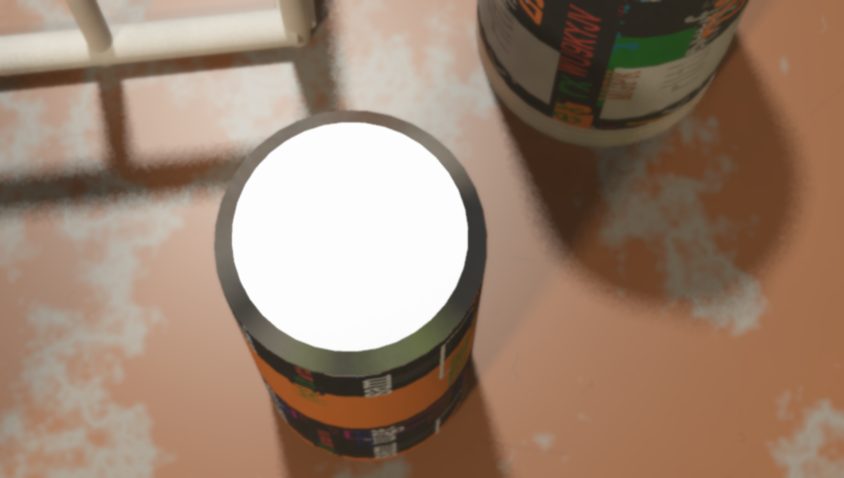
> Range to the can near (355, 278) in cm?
36.5
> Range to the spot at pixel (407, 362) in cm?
36.5
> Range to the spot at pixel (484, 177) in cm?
50.9
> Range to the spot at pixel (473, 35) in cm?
51.9
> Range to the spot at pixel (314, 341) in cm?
36.2
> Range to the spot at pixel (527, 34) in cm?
45.3
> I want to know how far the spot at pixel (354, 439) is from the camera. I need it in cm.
44.9
